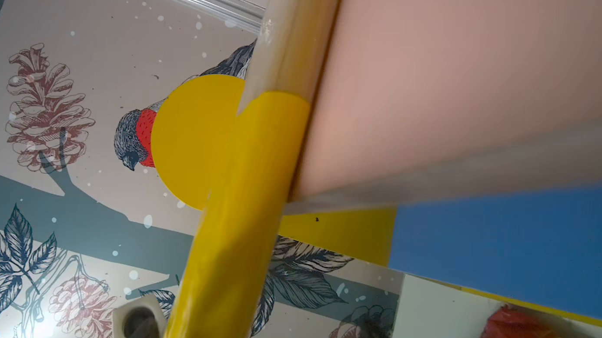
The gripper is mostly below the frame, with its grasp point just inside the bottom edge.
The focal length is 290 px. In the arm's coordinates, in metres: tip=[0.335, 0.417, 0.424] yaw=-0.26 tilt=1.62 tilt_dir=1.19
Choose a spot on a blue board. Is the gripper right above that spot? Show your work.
Blue board: pixel (578, 251)
Going straight down, the gripper lands at: (260, 333)
Error right in the image ≈ 0.043 m
Error up in the image ≈ 0.130 m
Image right, in the arm's axes = (cos(yaw), sin(yaw)) = (cos(-0.26), sin(-0.26)) = (0.966, -0.257)
Image up, in the arm's axes = (-sin(yaw), cos(yaw)) = (0.257, 0.966)
Move = error right × image right + error up × image up = 0.043 × (0.966, -0.257) + 0.130 × (0.257, 0.966) = (0.075, 0.115) m
New position = tip + move = (0.335, 0.417) + (0.075, 0.115) = (0.410, 0.532) m
Distance to move = √(0.075² + 0.115²) = 0.137 m
Lined up (within 0.02 m)? 0.137 ≥ 0.02, so no
